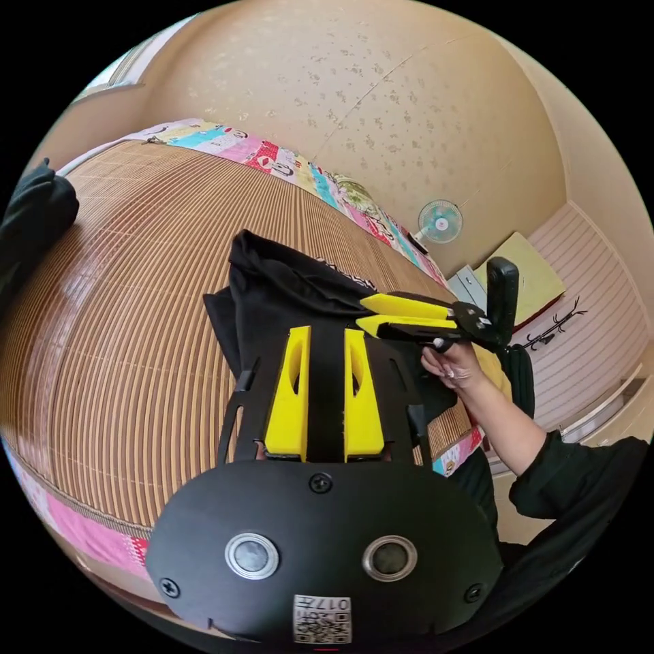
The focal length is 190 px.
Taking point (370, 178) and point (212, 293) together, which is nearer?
point (212, 293)

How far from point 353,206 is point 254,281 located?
44.22 inches

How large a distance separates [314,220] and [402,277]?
1.425 feet

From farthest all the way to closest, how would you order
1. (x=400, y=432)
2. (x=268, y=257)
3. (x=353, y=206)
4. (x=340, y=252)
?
(x=353, y=206)
(x=340, y=252)
(x=268, y=257)
(x=400, y=432)

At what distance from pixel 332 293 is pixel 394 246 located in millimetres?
908

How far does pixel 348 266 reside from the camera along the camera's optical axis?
518 millimetres

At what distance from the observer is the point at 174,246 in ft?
0.77

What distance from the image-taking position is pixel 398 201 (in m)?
1.46

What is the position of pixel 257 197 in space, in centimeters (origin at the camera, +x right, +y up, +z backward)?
(-21.0, 39.2, -44.9)

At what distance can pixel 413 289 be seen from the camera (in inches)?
30.40

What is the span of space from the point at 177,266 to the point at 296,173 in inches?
36.96

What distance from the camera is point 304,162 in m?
1.04

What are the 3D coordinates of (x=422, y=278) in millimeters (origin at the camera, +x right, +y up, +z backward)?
(535, 324, -1015)

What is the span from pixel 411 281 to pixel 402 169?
123.0 cm

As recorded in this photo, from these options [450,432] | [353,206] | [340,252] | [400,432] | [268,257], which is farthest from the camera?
[353,206]

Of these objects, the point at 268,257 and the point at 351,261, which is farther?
the point at 351,261

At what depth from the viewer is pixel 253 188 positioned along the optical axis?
46.6 centimetres

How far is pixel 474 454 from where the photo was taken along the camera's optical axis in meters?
0.48

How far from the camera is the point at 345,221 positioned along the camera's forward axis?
0.73m

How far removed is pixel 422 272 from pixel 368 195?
70.3 centimetres

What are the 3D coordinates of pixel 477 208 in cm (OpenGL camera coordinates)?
(160.5, 136.9, -145.3)

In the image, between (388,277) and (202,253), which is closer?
(202,253)

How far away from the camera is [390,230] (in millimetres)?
1185
